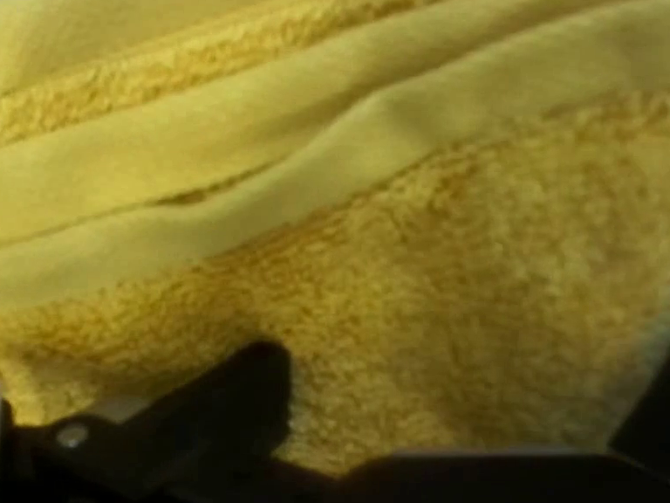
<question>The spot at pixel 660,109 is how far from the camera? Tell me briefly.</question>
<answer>Estimated at 120 mm.</answer>
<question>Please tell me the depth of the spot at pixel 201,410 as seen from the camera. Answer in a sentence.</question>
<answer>It's about 107 mm away.</answer>
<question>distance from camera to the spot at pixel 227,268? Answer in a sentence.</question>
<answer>I'd say 128 mm.</answer>
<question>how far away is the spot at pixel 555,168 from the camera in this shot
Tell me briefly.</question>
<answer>Somewhere near 121 mm.</answer>
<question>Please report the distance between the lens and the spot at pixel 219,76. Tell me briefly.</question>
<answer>118 mm from the camera.</answer>
